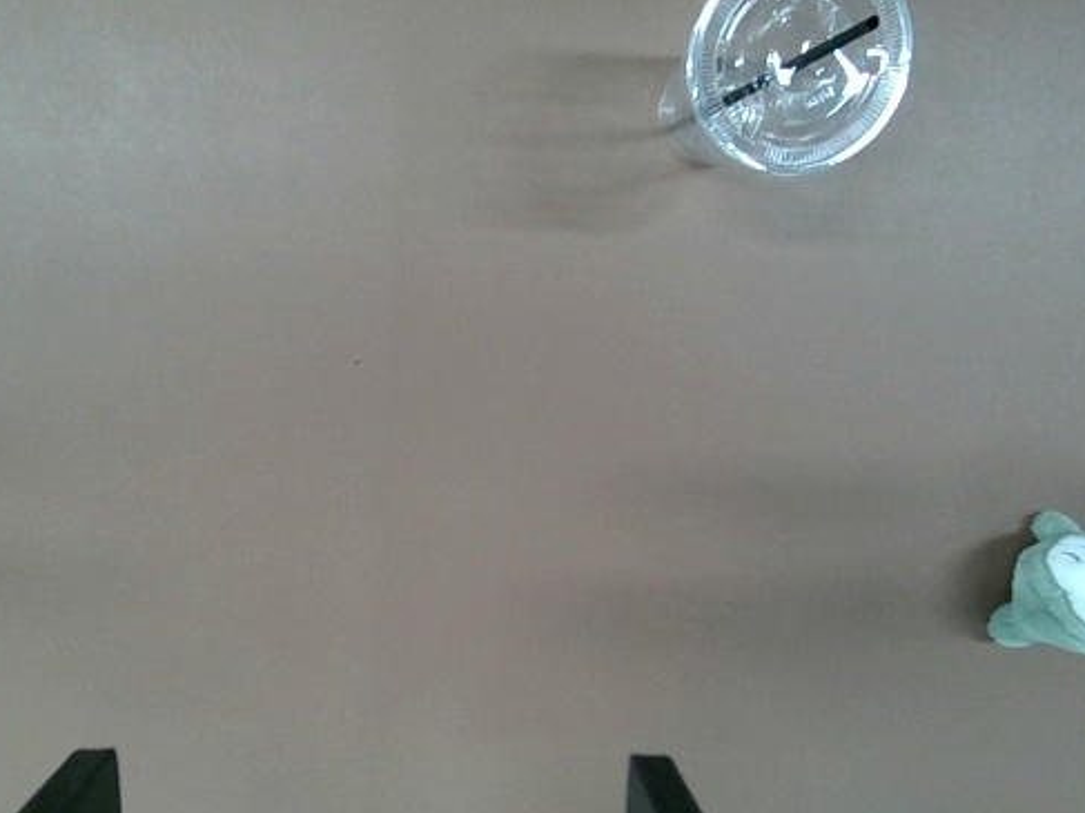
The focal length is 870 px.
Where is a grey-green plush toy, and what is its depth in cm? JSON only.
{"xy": [1081, 582], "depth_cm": 52.6}
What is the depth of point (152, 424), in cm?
57.0
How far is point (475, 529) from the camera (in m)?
0.58
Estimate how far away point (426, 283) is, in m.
0.55
